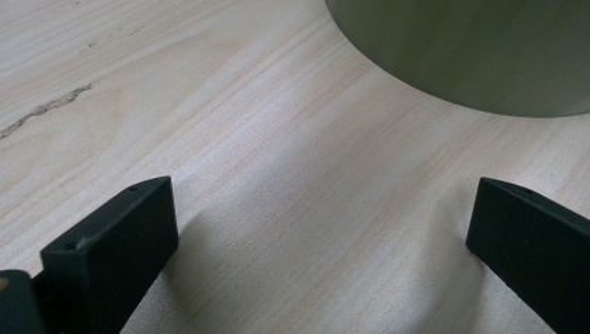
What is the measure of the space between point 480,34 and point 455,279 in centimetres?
7.7

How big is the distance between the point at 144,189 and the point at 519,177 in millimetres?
123

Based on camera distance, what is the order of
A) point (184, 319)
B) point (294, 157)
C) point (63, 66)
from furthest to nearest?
point (63, 66)
point (294, 157)
point (184, 319)

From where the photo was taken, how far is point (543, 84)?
0.339 feet

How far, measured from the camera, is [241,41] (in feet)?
0.456

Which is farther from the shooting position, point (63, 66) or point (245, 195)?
point (63, 66)

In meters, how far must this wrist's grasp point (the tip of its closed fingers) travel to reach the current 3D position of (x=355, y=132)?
0.025

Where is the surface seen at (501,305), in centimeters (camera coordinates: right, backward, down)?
(6.1, -8.9, 4.1)

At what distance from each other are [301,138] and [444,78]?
2.34 inches

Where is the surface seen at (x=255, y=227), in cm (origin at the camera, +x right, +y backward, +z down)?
(-1.3, -10.0, 2.0)

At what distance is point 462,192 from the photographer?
0.105 metres

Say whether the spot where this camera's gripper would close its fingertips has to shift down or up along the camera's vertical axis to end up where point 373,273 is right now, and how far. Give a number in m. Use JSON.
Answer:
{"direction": "down", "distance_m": 0.025}

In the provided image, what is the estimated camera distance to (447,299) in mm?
90

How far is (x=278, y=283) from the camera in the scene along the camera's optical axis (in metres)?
0.092

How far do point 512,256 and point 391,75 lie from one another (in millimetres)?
84

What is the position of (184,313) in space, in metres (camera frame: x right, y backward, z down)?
(-0.032, -0.088, 0.043)

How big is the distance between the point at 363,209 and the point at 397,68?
6.3 cm

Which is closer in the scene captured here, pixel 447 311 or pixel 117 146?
pixel 447 311

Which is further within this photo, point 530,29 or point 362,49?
point 362,49

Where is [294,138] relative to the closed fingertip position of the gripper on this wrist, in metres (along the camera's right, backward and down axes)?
(-0.010, -0.002, -0.018)

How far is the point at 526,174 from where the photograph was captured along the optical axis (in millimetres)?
108

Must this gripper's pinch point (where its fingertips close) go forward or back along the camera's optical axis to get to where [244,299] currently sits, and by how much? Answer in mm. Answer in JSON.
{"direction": "back", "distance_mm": 24}

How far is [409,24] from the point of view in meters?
0.107

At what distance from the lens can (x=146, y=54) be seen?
0.135m

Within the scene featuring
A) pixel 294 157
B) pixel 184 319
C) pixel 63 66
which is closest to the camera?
pixel 184 319

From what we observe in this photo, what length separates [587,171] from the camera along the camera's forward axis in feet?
0.356

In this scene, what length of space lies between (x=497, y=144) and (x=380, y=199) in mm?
53
